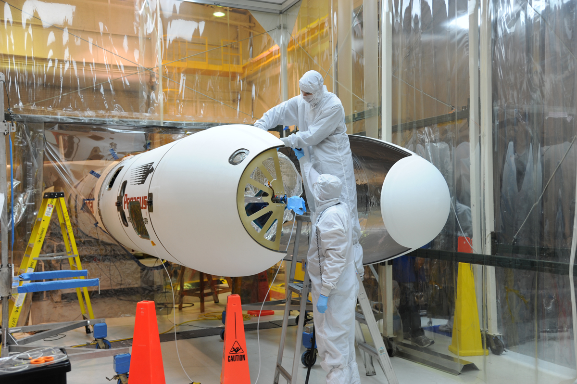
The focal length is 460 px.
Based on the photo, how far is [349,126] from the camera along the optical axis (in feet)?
16.7

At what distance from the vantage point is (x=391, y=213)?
3.30 metres

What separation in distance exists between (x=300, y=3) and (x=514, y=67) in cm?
370

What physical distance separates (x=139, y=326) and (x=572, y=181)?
10.0 feet

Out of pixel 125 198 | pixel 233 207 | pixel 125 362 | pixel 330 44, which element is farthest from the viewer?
pixel 330 44

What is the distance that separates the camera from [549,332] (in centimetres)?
315

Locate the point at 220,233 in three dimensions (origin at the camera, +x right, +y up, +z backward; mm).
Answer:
(-412, -252, -2809)

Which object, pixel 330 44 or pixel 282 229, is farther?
pixel 330 44

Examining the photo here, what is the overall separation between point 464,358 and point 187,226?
241 cm

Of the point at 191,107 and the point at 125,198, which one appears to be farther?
the point at 191,107

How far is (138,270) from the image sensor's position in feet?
19.9

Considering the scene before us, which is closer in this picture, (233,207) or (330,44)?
(233,207)

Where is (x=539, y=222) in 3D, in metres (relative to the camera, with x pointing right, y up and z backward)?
(1.75, -0.21, -3.24)

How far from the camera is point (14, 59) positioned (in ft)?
17.8

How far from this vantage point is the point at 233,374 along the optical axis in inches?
121

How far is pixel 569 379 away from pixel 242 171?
250cm

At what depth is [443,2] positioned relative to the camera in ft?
13.0

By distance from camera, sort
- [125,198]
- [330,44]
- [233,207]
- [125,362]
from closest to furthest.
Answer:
1. [233,207]
2. [125,362]
3. [125,198]
4. [330,44]

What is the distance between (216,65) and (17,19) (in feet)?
7.86

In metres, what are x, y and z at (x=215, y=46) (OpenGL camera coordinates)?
(-1.00, 2.00, -6.40)

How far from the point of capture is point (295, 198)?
2906 millimetres

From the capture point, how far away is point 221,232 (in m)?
2.80

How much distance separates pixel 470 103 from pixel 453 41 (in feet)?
1.86
